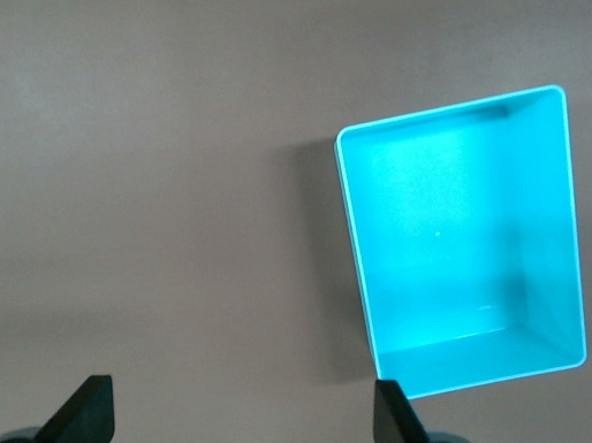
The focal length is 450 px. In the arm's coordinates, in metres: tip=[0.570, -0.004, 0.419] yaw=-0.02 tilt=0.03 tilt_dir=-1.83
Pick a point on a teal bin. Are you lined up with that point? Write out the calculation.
Teal bin: pixel (356, 251)
Going straight down, the gripper lands at: (267, 224)
Gap right in the image ≈ 0.102 m
Gap up in the image ≈ -0.021 m
Image right, in the arm's axes = (cos(yaw), sin(yaw)) = (cos(-0.02), sin(-0.02)) = (1.000, -0.020)
Image up, in the arm's axes = (-sin(yaw), cos(yaw)) = (0.020, 1.000)
Move = gap right × image right + gap up × image up = 0.102 × (1.000, -0.020) + (-0.021) × (0.020, 1.000) = (0.102, -0.023) m
New position = tip + move = (0.570, -0.004) + (0.102, -0.023) = (0.672, -0.027) m
Distance to move = √(0.102² + (-0.023)²) = 0.105 m
Lined up (within 0.02 m)? 0.105 ≥ 0.02, so no
